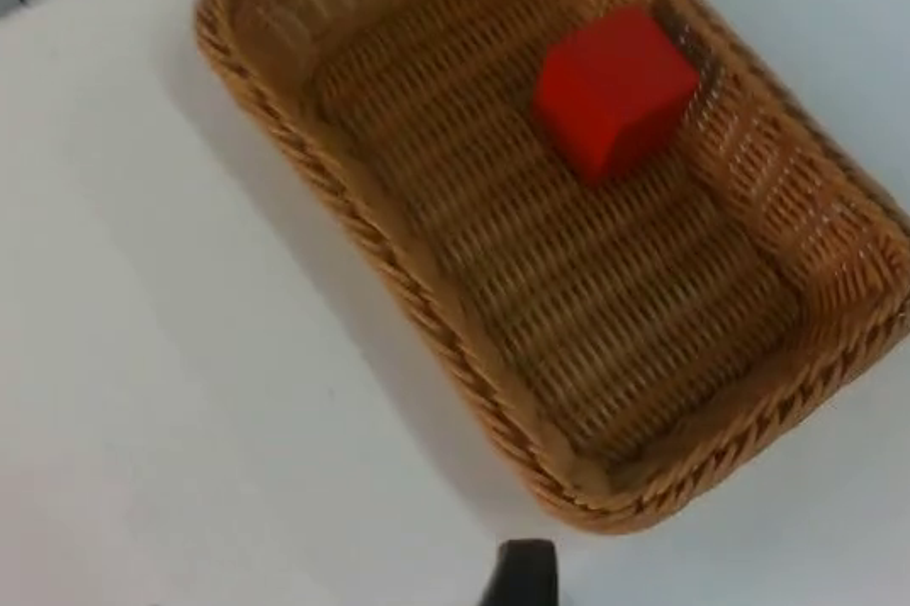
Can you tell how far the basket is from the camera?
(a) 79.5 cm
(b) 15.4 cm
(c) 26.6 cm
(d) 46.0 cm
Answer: d
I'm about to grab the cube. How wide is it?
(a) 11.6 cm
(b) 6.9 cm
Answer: b
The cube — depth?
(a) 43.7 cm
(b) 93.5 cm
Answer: a
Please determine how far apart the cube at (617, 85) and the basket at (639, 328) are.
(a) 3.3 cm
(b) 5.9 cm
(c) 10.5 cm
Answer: c
